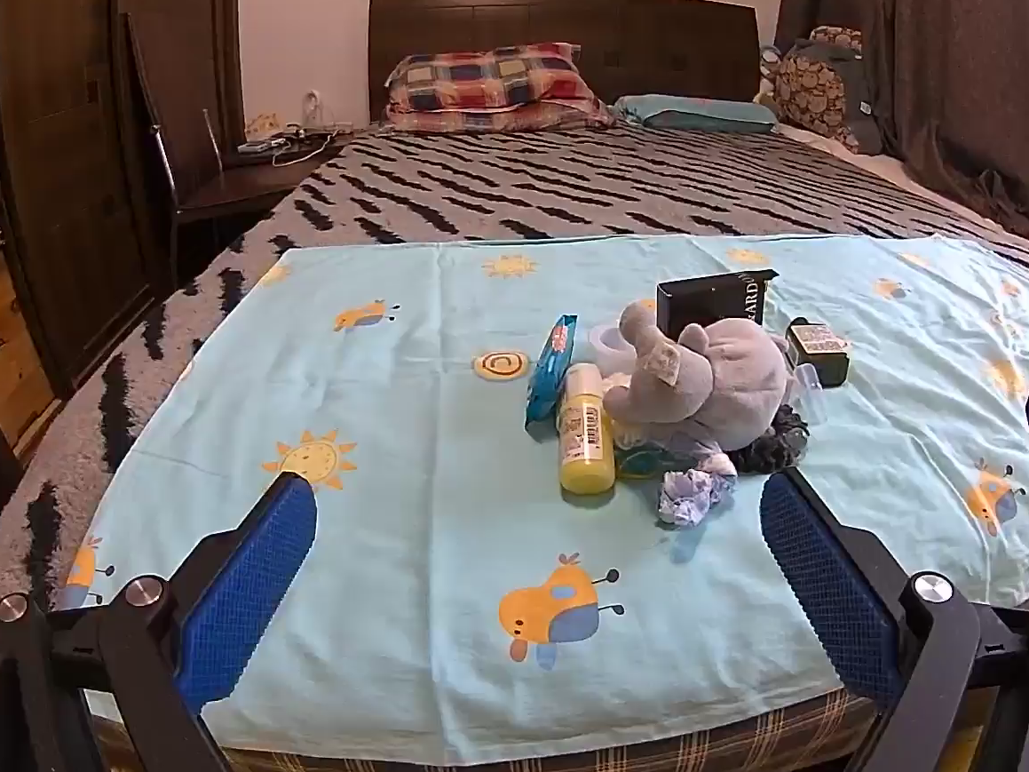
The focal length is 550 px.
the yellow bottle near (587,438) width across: 3.0 cm
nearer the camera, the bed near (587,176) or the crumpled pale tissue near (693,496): the crumpled pale tissue
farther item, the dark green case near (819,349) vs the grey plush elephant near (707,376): the dark green case
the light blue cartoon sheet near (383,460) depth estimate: 32.4 cm
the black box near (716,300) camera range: 33.9 cm
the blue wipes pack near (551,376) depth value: 34.0 cm
